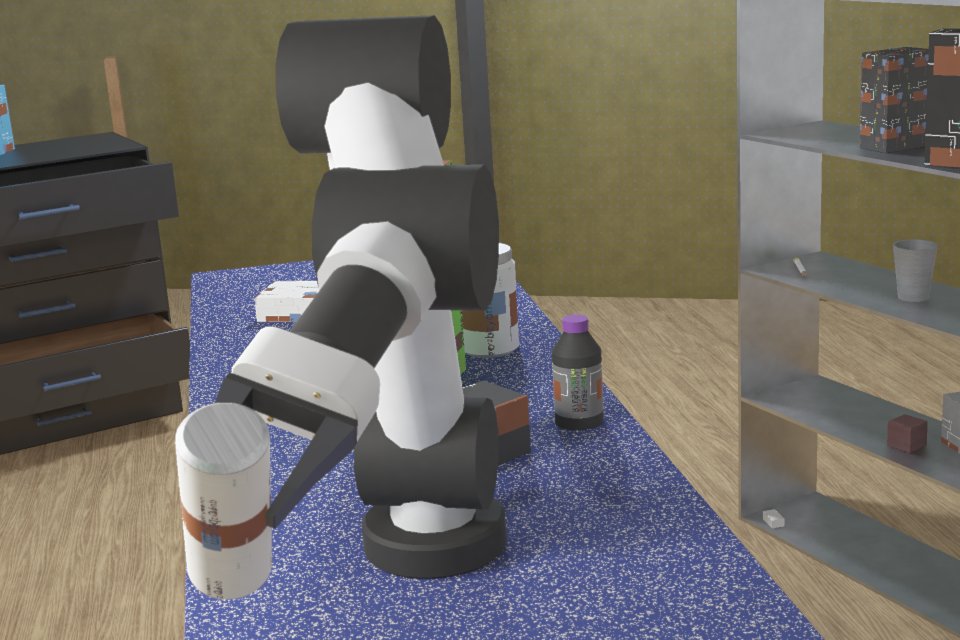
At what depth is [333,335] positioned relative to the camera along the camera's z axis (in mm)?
890

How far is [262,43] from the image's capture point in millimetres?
4293

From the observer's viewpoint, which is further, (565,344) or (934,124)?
(934,124)

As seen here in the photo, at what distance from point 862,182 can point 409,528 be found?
9.724ft

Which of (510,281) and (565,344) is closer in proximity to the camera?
(565,344)

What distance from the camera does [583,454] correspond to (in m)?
1.520

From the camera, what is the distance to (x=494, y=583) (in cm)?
124.9

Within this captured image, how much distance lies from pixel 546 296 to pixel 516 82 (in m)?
0.677

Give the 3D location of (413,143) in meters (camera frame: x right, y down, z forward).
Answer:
(-0.050, -0.132, 1.014)

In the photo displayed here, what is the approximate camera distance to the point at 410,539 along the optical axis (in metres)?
1.267

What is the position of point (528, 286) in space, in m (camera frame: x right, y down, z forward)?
(0.154, -0.106, 4.308)

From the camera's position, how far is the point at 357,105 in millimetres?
1033

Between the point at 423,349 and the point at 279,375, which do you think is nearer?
the point at 279,375

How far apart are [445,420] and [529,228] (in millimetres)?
3040

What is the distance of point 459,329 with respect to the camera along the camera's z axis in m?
1.784

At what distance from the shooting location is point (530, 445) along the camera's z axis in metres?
1.531

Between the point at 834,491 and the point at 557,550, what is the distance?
166.1 cm

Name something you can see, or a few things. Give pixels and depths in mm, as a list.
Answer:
- can [225, 499]: 778 mm
